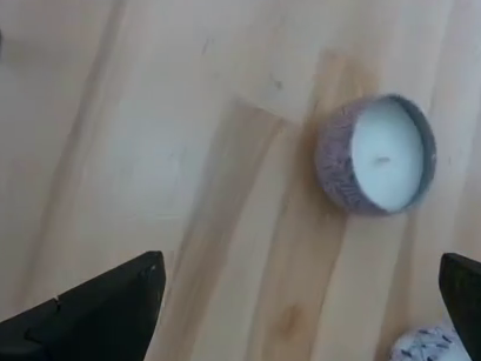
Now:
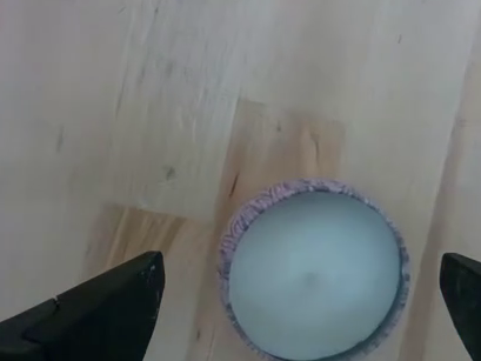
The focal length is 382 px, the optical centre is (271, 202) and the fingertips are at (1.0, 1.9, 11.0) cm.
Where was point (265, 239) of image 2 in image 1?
[364, 130]
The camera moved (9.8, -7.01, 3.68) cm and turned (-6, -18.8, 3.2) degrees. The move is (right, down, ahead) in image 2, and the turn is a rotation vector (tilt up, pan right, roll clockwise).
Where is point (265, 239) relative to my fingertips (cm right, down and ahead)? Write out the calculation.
Match in image 1: (364, 130)
Lens distortion: small
Without the rotation = (364, 130) rotated by (6, 18.8, -3.2) degrees = (513, 63)
Shift in x = 513 − 265 = 248 px
Pixels from centre = 513 − 271 = 242 px
Depth = (focal length × move right − pixels from centre × move ahead) / shift = (382 × 9.8 − 242 × 3.68) / 248 = (3743.6 − 890.56) / 248 = 2853.04 / 248 = 11.5 cm
Right of the camera = (x − centre x) × depth / focal length = (265 − 271) × 11.5 / 382 = -0.2 cm
Down from the camera = (y − centre y) × depth / focal length = (239 − 202) × 11.5 / 382 = 1.1 cm
Offset = (right, down, depth) − fingertips = (-0.2, 1.1, 11.5) − (1.0, 1.9, 11.0) = (-1.2, -0.8, 0.5) cm
Between the fingers? maybe
